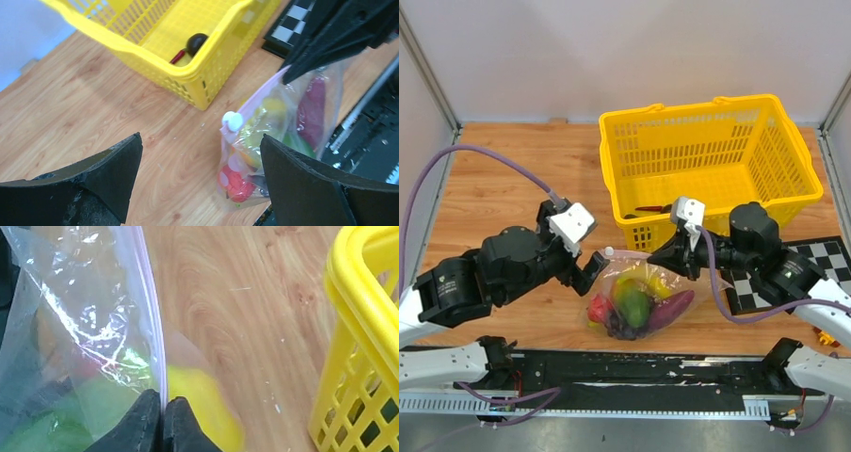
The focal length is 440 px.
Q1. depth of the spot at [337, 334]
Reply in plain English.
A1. About 9.5 inches.

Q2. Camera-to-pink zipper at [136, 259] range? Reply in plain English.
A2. 6.0 inches.

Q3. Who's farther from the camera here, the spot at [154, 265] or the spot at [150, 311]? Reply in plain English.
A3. Looks like the spot at [154, 265].

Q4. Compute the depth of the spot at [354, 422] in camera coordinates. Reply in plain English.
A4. About 11.0 inches from the camera.

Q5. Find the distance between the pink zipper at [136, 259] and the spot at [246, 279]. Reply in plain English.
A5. Approximately 12.8 inches.

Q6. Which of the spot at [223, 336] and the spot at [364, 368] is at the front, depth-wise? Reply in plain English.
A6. It looks like the spot at [364, 368] is nearer.

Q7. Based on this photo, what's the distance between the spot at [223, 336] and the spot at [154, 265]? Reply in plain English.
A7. 4.4 inches or so.

